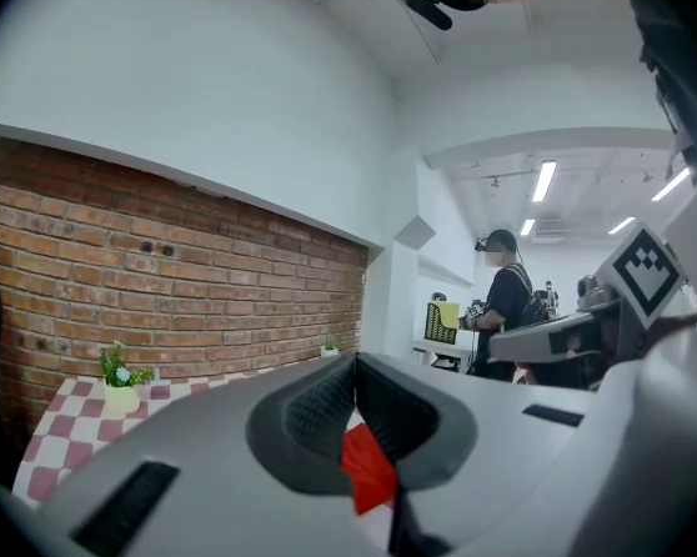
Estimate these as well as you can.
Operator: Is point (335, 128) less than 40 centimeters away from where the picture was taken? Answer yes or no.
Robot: No
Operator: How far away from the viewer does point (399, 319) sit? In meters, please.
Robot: Looks like 1.244 meters.
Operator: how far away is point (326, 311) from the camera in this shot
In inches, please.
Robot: Depth: 40.3 inches.
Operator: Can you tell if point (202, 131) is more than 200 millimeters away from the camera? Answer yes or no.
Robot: Yes
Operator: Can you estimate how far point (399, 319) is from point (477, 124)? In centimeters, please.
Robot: It's about 144.8 centimeters.
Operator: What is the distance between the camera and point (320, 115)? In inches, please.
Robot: 28.3 inches.
